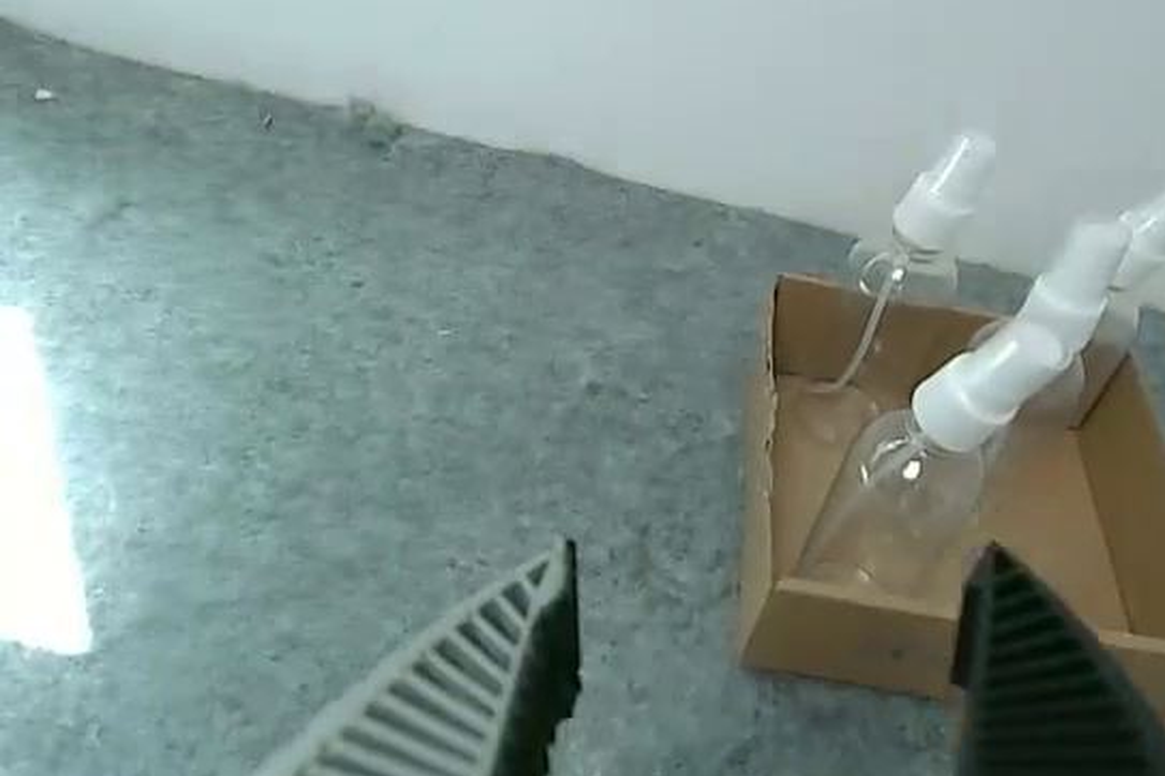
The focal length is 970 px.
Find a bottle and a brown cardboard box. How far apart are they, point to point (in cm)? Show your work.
Bottle: pixel (904, 496), depth ≈ 29.1 cm
Brown cardboard box: pixel (1108, 532), depth ≈ 40.3 cm
Offset in the image plane ≈ 11.2 cm
Depth offset = 40.3 − 29.1 = 11.2 cm
Straight-line distance = √(offset in the image plane² + depth offset²) = √(11.2² + 11.2²) = 15.8 cm
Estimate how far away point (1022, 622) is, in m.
0.11
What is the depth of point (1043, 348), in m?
0.25
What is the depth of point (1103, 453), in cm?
41.7
